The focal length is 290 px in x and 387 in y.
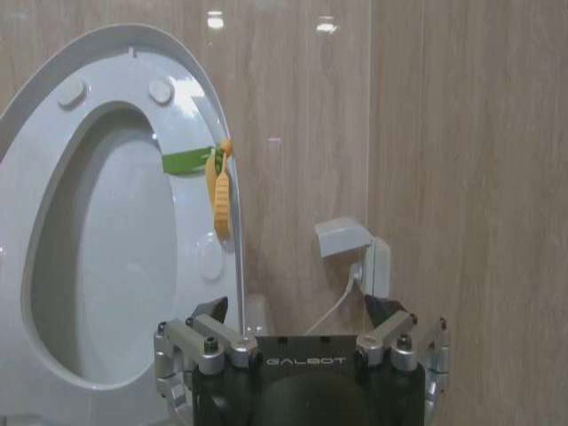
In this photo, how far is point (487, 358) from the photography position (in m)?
0.385

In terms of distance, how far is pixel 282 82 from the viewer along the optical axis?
724 millimetres

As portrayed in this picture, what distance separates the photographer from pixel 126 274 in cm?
44.4

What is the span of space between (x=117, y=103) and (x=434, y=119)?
52.8 cm

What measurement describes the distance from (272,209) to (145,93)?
0.367 metres

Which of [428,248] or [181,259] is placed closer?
[181,259]

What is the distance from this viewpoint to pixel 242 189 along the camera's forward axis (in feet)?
2.387

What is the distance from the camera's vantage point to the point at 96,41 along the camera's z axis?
0.471m

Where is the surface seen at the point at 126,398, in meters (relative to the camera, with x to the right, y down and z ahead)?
(-0.209, 0.178, 0.373)

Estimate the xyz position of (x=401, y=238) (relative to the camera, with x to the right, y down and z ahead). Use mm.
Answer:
(256, 36, 639)

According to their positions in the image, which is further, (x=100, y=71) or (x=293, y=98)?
(x=293, y=98)

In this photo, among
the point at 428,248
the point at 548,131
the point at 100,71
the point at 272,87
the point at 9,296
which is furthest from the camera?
the point at 272,87

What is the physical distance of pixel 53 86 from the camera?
452mm

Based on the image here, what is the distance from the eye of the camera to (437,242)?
1.664ft

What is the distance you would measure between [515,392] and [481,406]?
6.6 cm

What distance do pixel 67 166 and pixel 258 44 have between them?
18.58 inches

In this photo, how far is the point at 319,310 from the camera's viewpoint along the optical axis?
29.13 inches
